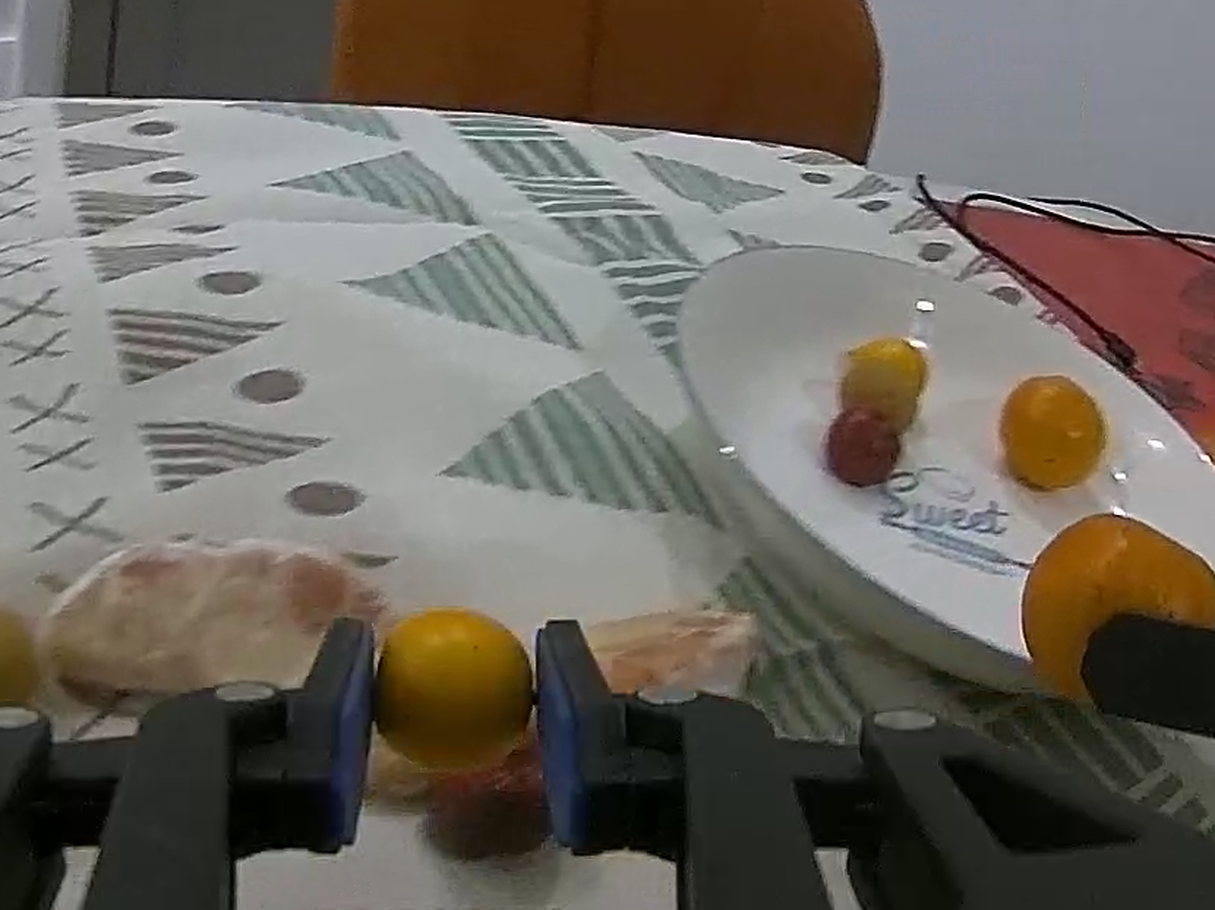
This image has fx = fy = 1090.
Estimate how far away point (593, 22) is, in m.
0.791
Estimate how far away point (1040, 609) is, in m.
0.183
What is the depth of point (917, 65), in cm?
115.4
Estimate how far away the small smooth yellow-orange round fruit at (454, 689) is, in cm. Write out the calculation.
Actual size: about 2.2 cm
Endpoints: (451, 773), (458, 609)
Size in pixels = sqrt((458 - 451)^2 + (773 - 609)^2) = 164 px
Distance from the camera = focal length * actual size / size in pixels = 1090 * 2.2 / 164 = 14.6 cm
